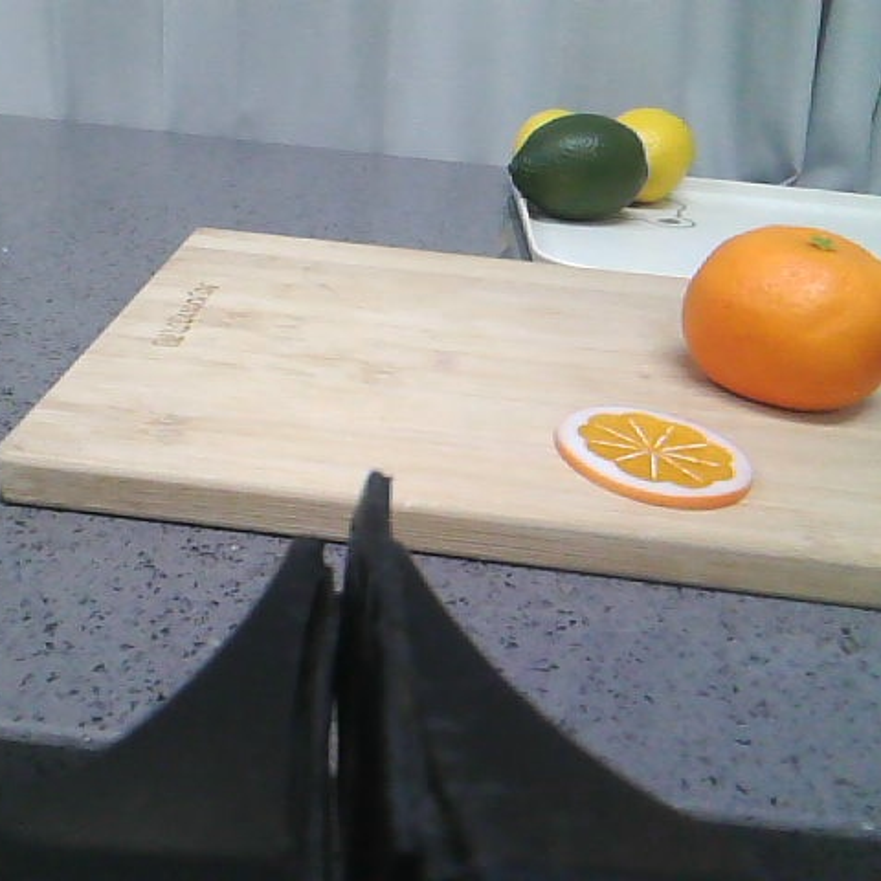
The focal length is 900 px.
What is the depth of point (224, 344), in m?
0.338
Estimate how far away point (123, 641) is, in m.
0.216
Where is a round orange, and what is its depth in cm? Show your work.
Location: (797, 316)
Edge pixels: (773, 405), (821, 229)
Span in the image = sqrt((821 - 773)^2 + (405 - 229)^2) = 182 px
Real span ≈ 6.6 cm
Distance from the camera = focal length * real span / span in the image = 900 * 6.6 / 182 = 32.6 cm
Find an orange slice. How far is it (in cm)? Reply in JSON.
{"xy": [650, 457], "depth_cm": 27.7}
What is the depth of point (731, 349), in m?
0.320
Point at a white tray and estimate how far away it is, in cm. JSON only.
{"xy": [670, 237], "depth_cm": 58.5}
